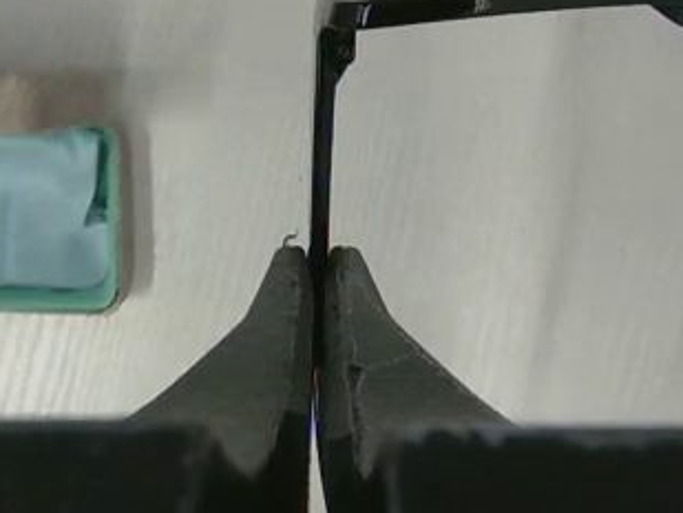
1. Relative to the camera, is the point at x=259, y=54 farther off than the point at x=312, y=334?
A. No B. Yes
B.
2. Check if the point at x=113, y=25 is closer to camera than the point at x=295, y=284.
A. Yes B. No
B.
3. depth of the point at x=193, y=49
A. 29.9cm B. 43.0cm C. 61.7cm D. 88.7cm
A.
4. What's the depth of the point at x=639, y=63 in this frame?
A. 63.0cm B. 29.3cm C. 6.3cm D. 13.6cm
B.
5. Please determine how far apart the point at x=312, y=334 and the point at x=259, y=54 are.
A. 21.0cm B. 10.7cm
A.
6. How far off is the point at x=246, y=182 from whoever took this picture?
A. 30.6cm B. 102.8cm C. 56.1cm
A.
